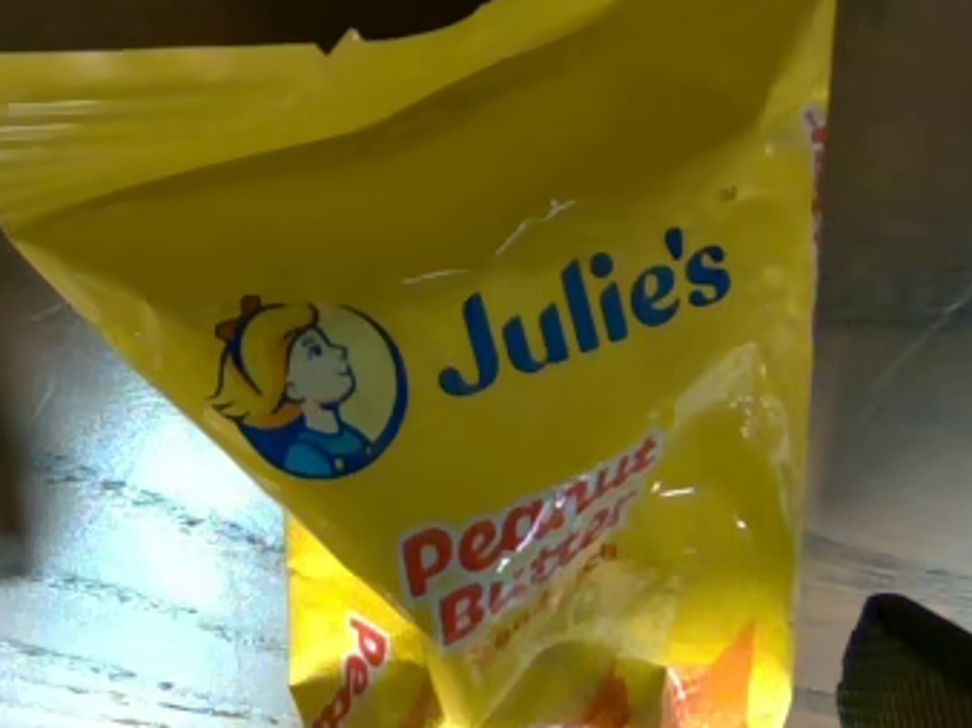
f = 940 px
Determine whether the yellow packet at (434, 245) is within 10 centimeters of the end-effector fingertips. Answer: Yes.
